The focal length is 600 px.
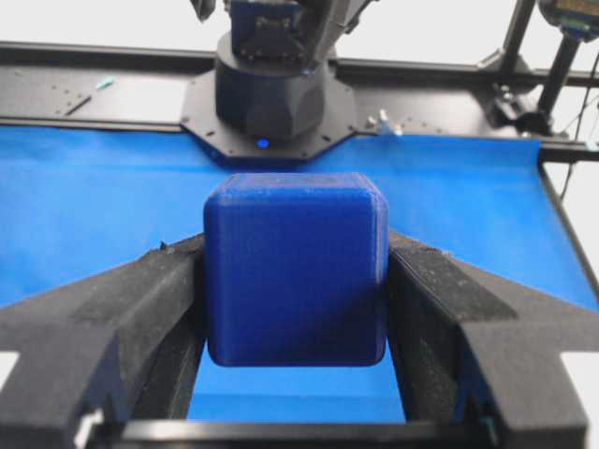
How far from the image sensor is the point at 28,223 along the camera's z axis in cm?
56.4

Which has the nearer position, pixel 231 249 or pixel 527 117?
pixel 231 249

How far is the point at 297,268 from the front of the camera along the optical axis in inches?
5.23

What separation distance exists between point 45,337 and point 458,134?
63.2 cm

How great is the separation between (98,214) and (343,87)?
33.1 cm

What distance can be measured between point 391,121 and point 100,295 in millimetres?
649

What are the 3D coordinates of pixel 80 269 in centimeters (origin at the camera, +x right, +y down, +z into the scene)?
(-18.6, 4.4, 52.8)

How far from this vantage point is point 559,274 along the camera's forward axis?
557mm

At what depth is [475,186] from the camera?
2.104ft

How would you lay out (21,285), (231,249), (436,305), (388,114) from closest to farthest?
(436,305)
(231,249)
(21,285)
(388,114)

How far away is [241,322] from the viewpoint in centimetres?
13.5

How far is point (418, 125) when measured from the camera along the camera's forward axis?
0.722m

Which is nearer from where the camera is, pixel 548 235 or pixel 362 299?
pixel 362 299

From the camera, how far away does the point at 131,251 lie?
1.796ft

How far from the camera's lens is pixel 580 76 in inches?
32.06

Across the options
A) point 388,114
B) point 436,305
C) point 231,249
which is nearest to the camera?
point 436,305

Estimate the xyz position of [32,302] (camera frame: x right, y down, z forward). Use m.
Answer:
(-0.045, 0.014, 0.105)

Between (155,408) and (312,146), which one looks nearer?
(155,408)

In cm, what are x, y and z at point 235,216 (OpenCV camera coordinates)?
(-1.2, -0.1, 13.1)

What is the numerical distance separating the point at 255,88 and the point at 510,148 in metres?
0.292

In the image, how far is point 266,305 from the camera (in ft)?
0.440

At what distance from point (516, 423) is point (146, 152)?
0.605 metres

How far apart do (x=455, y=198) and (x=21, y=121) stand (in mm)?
483
